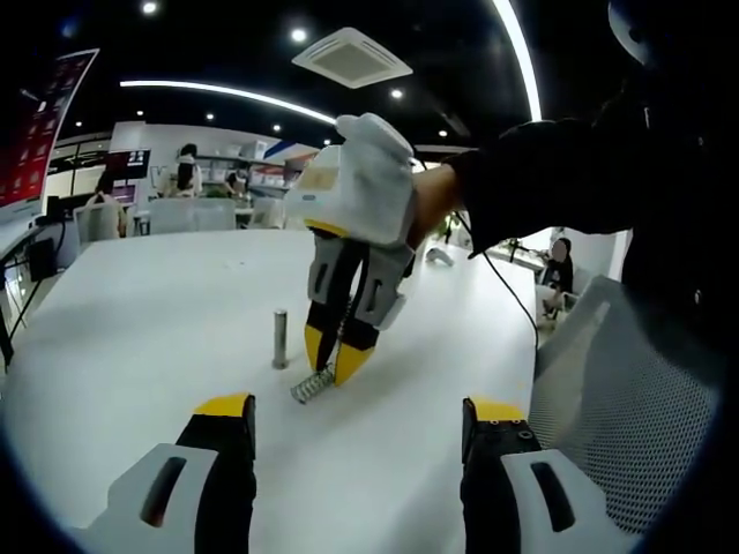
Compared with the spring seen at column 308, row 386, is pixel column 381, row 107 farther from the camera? yes
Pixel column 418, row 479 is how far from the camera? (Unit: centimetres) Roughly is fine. 12
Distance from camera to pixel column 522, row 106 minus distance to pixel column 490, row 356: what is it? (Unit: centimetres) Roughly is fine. 183
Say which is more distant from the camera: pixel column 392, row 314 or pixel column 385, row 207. pixel column 392, row 314
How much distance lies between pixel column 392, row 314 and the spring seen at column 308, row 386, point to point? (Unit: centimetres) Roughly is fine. 9
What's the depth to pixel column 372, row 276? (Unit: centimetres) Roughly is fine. 18
